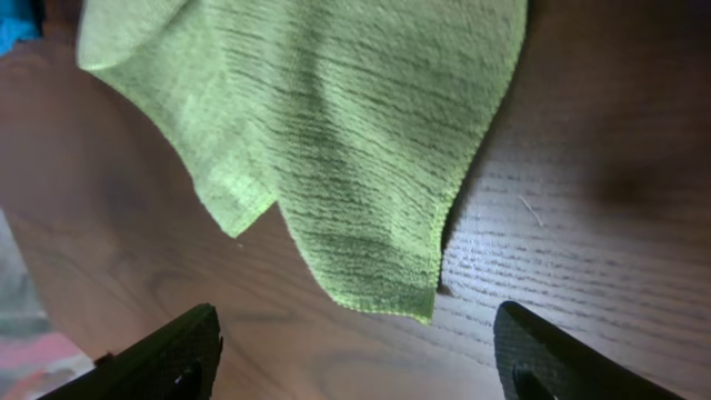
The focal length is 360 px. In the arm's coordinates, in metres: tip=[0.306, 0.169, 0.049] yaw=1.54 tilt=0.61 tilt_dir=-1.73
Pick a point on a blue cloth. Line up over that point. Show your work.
Blue cloth: at (18, 27)
Spot straight below the gripper: (438, 246)
Error right in the picture ≈ -0.379 m
Error up in the picture ≈ 0.093 m
Picture right, in the arm's axes = (cos(yaw), sin(yaw)) = (cos(1.54), sin(1.54)) = (0.031, 1.000)
Picture up, in the arm's axes = (-sin(yaw), cos(yaw)) = (-1.000, 0.031)
Move = error right × picture right + error up × picture up = -0.379 × (0.031, 1.000) + 0.093 × (-1.000, 0.031) = (-0.105, -0.376) m
Target = tip + move = (0.306, 0.169) + (-0.105, -0.376) = (0.201, -0.207) m
Distance to move = √((-0.105)² + (-0.376)²) = 0.390 m
Lined up already (within 0.02 m)? 0.390 ≥ 0.02, so no
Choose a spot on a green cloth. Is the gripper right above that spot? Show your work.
Green cloth: at (319, 101)
Spot straight below the gripper: (438, 246)
Error right in the picture ≈ -0.047 m
Error up in the picture ≈ 0.053 m
Picture right, in the arm's axes = (cos(yaw), sin(yaw)) = (cos(1.54), sin(1.54)) = (0.031, 1.000)
Picture up, in the arm's axes = (-sin(yaw), cos(yaw)) = (-1.000, 0.031)
Move = error right × picture right + error up × picture up = -0.047 × (0.031, 1.000) + 0.053 × (-1.000, 0.031) = (-0.054, -0.045) m
Target = tip + move = (0.306, 0.169) + (-0.054, -0.045) = (0.252, 0.124) m
Distance to move = √((-0.054)² + (-0.045)²) = 0.070 m
Lined up (within 0.02 m)? 0.070 ≥ 0.02, so no
